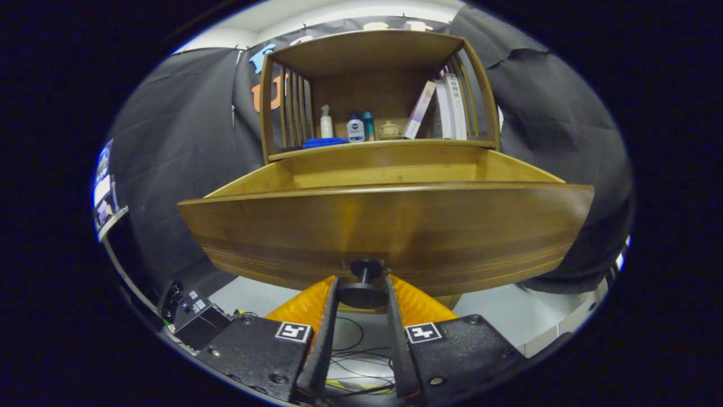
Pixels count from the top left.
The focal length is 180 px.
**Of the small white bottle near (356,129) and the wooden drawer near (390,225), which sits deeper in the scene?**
The small white bottle

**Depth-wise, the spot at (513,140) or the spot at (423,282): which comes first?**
The spot at (423,282)

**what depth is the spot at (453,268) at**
Approx. 15cm

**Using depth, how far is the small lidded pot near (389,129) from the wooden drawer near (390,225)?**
Approx. 54cm

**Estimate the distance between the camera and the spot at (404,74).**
Approx. 52cm

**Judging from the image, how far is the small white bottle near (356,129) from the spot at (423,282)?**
Approx. 62cm

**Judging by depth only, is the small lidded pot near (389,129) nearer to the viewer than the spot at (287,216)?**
No

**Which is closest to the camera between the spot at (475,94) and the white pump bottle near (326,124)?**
The spot at (475,94)

